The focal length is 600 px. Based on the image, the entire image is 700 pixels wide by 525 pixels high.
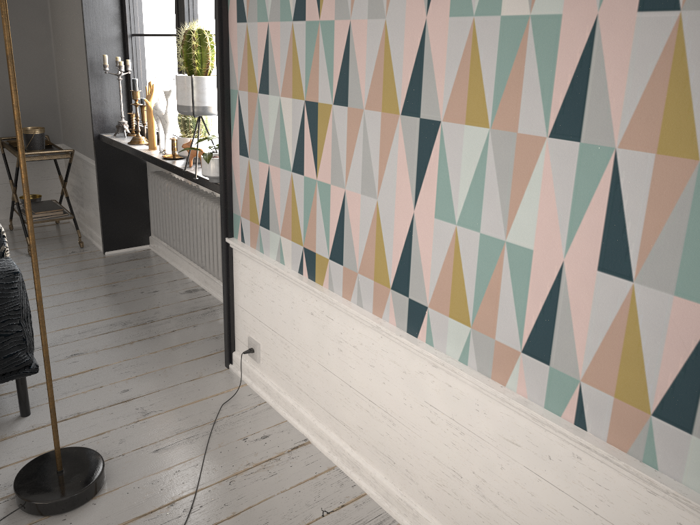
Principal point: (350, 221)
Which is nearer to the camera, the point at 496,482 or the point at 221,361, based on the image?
the point at 496,482

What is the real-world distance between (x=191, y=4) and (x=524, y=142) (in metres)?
2.26

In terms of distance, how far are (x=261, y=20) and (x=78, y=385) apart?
163 centimetres

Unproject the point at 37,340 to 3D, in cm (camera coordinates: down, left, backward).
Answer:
(56, 146, -283)

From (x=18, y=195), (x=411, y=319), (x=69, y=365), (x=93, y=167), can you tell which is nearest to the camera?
(x=411, y=319)

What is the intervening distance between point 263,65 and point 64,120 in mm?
2968

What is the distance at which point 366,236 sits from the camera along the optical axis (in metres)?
1.78

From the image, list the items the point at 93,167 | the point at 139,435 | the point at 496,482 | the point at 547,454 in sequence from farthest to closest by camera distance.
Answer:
the point at 93,167, the point at 139,435, the point at 496,482, the point at 547,454

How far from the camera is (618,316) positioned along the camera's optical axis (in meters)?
1.18

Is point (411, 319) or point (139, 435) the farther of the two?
point (139, 435)

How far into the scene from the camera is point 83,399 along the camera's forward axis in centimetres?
238

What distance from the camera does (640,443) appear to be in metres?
1.18

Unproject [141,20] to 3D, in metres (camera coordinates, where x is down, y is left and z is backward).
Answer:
(-1.25, 1.30, -3.78)

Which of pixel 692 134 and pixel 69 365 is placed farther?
pixel 69 365

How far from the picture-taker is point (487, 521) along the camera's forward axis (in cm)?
154

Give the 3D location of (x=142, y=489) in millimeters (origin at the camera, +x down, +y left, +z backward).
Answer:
(845, 654, -1907)

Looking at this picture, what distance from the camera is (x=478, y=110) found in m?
1.38

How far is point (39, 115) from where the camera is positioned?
14.6 ft

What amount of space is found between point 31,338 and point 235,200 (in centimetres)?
90

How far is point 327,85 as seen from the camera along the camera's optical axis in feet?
5.98

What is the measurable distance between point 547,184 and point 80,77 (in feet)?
11.7

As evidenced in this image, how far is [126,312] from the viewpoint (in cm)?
314

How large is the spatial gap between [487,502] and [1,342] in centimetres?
167
